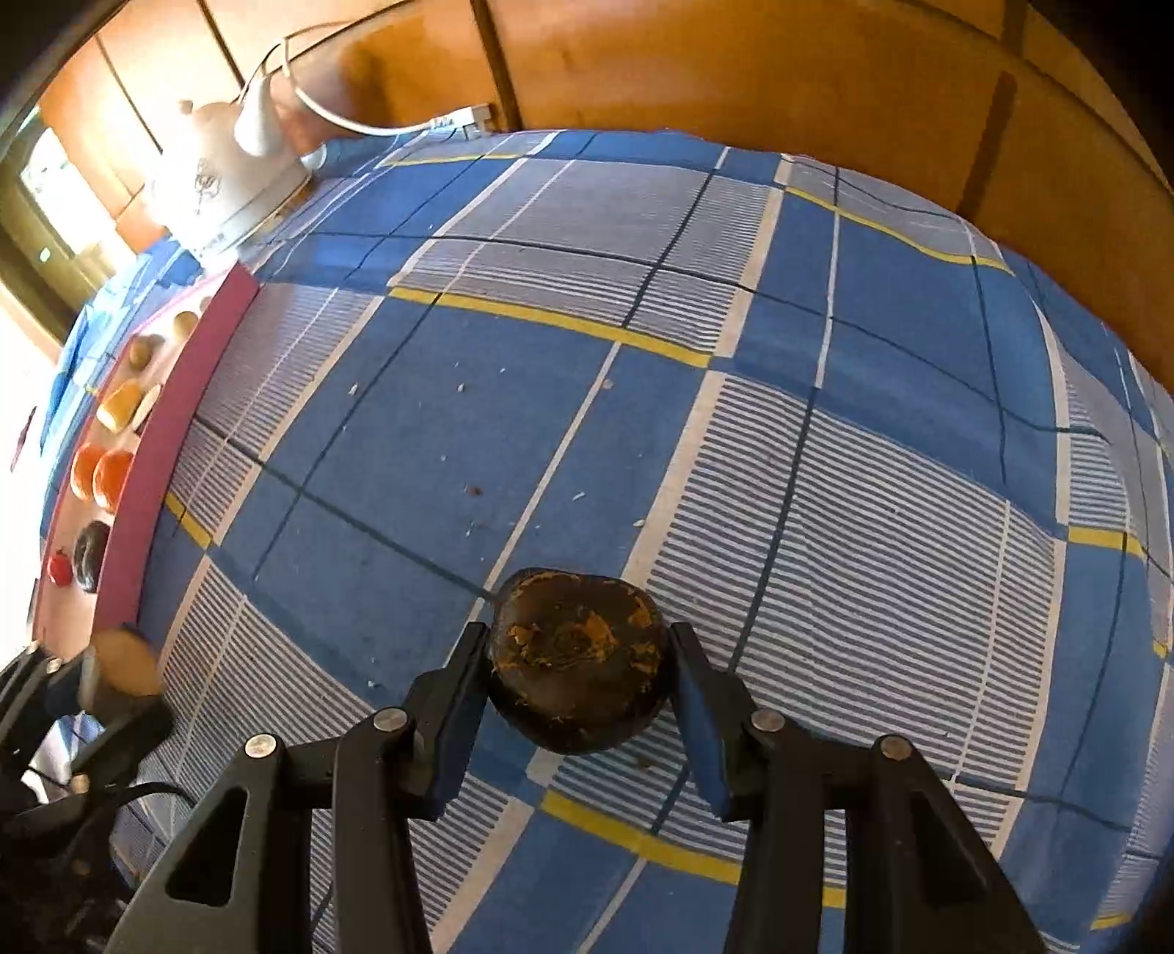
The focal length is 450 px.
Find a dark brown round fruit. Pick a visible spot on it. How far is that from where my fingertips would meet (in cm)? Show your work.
Where the fingertips would meet: pixel (581, 637), depth ≈ 12.9 cm
Dark brown round fruit: pixel (577, 643), depth ≈ 10.3 cm
Ahead = object depth − fingertip depth = 10.3 − 12.9 = -2.6 cm
Right of the fingertips ≈ -0.1 cm
Down from the fingertips ≈ -0.6 cm
Total distance = √(ahead² + right² + down²) = √((-2.6)² + (-0.1)² + (-0.6)²) = 2.7 cm
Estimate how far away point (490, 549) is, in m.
0.144
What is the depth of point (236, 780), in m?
0.051
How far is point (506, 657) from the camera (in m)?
0.102
